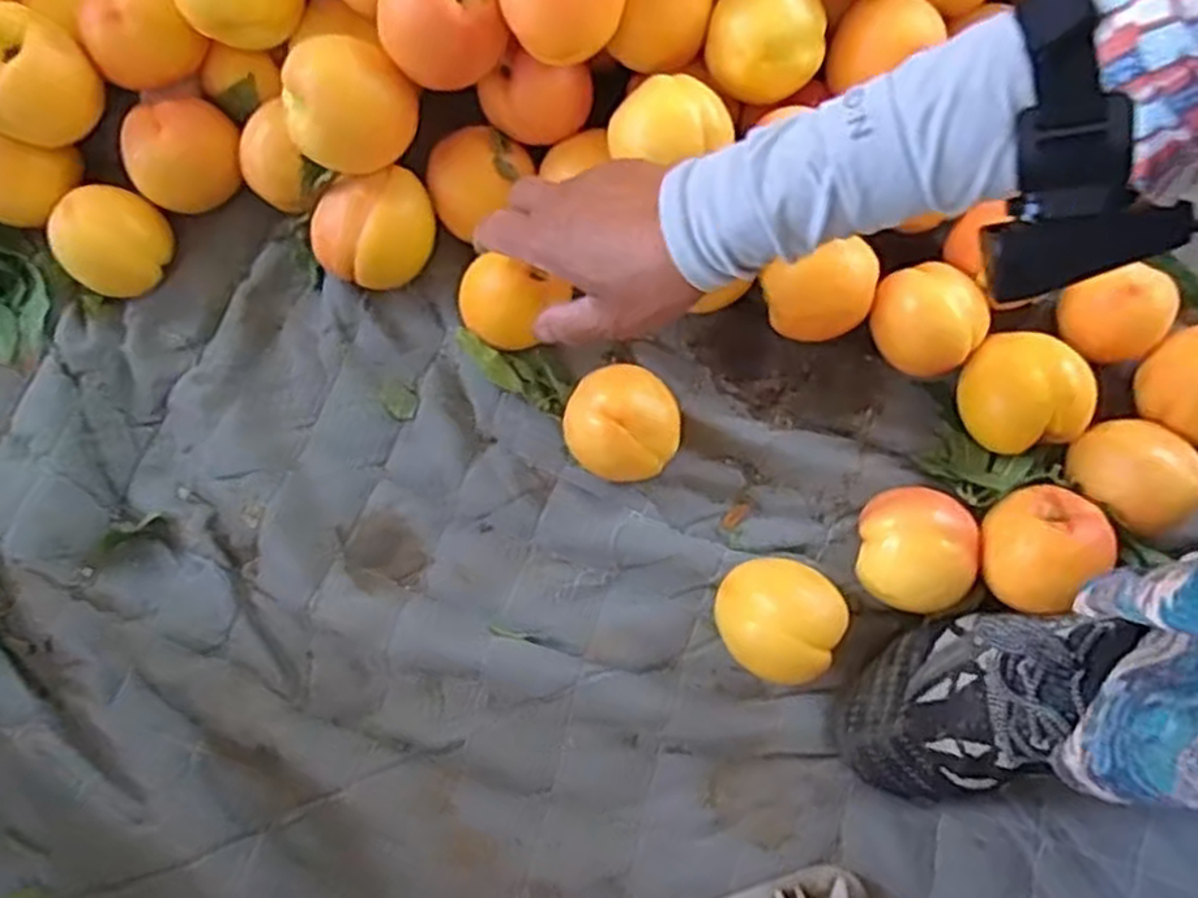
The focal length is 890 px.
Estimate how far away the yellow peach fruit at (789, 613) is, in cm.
48.0
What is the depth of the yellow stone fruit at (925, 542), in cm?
48.5
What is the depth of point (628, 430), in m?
0.469
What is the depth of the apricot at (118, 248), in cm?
51.6
